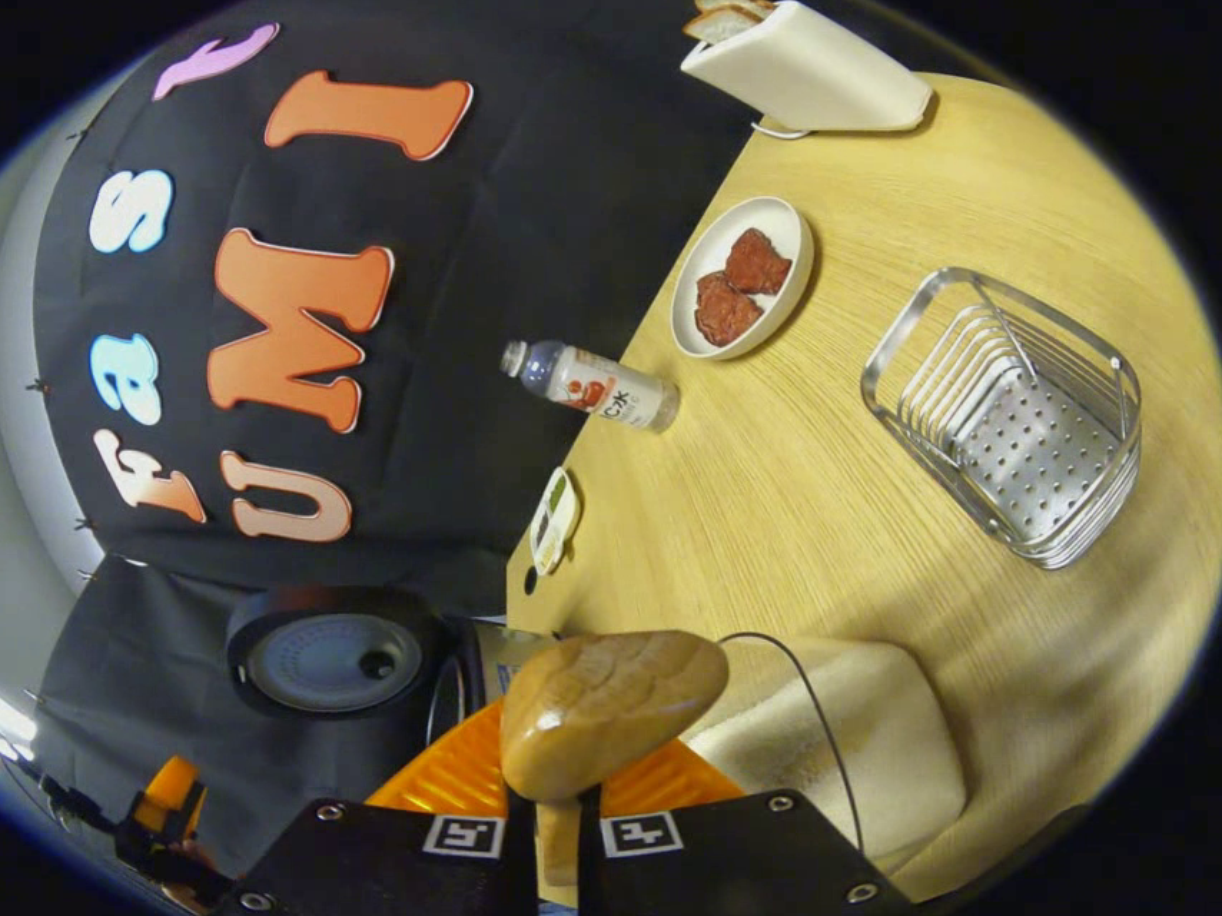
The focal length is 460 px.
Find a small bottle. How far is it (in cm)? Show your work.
Location: (594, 385)
Edges: (502, 354), (676, 412)
Apparent size = √((676 − 502)² + (412 − 354)²) = 183 px
Actual size ≈ 18.8 cm
Distance from the camera = focal length × actual size / apparent size = 460 × 18.8 / 183 = 47.3 cm
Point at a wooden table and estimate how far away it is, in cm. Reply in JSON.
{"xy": [816, 494], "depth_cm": 26.3}
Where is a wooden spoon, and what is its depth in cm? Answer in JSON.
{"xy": [613, 709], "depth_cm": 7.6}
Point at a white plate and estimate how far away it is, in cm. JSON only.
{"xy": [720, 246], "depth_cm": 41.3}
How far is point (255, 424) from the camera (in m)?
0.721
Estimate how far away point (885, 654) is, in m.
0.163
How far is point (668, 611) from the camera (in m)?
0.392
